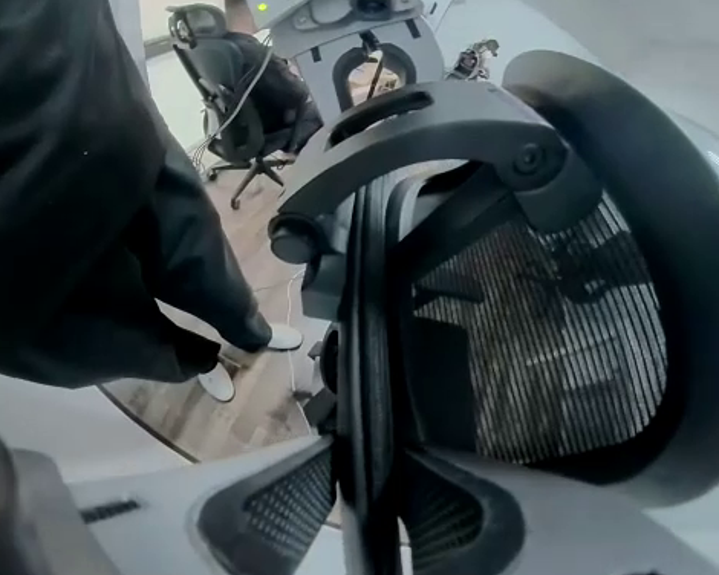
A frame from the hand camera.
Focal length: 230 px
Query: How far back from the lens is the spot at column 268, row 378?
Result: 100 centimetres.
Query: Say the depth of the spot at column 233, row 210.
Result: 145 centimetres.
Query: The spot at column 240, row 230 vs the spot at column 294, row 376: is the first one nearer the camera? Answer yes or no.
Result: No.
Query: Along the viewing direction, how far away is the spot at column 296, row 393?
Result: 99 centimetres.
Query: what's the real distance the spot at column 296, row 393 to the spot at column 233, row 210
Result: 124 centimetres.
